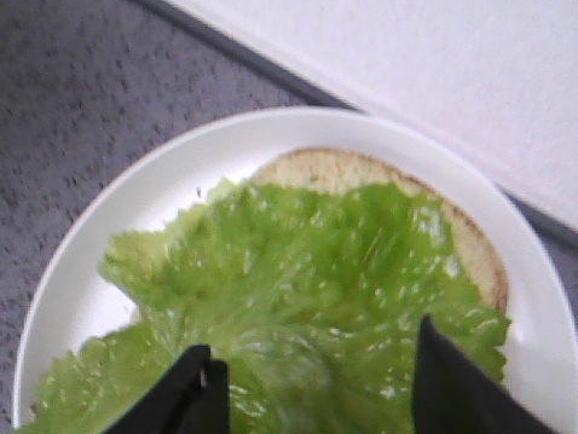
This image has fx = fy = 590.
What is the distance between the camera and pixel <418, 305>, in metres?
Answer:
0.182 m from the camera.
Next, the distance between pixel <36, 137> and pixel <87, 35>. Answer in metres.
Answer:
Close to 0.055 m.
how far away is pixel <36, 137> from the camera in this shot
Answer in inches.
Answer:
10.3 in, roughly.
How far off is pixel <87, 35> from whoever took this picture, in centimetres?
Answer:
Roughly 28.2 cm from the viewpoint.
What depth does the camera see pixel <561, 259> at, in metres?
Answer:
I'd estimate 0.222 m.
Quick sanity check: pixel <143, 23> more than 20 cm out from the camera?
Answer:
Yes
